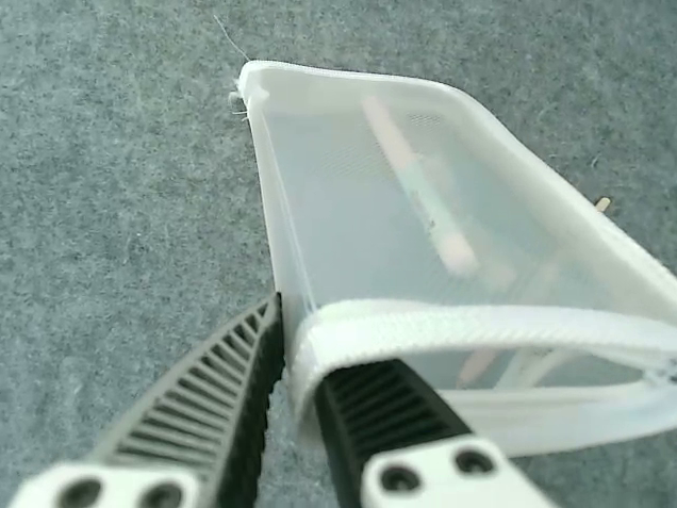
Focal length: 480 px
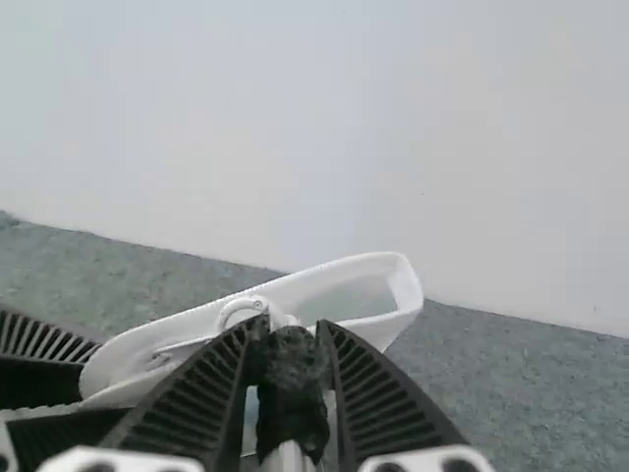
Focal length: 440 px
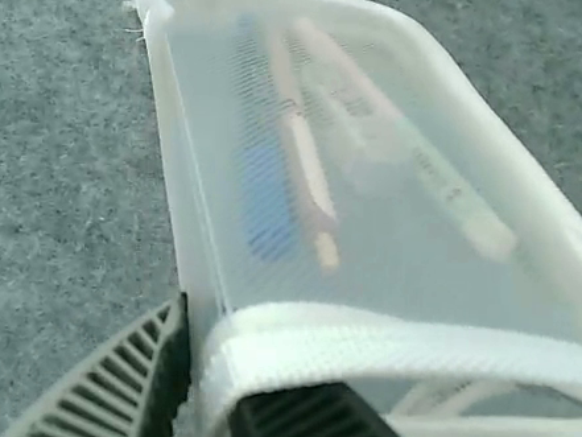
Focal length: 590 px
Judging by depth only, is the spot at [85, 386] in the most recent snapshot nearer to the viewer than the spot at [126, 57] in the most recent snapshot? Yes.
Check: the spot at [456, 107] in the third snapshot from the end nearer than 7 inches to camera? No.
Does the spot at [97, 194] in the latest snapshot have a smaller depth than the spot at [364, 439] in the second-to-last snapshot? No.
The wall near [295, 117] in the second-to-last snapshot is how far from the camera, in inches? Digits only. 17.7
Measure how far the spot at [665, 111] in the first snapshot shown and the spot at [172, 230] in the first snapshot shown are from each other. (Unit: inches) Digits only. 11.0
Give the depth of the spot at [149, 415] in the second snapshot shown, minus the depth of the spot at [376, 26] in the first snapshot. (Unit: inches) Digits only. -7.1
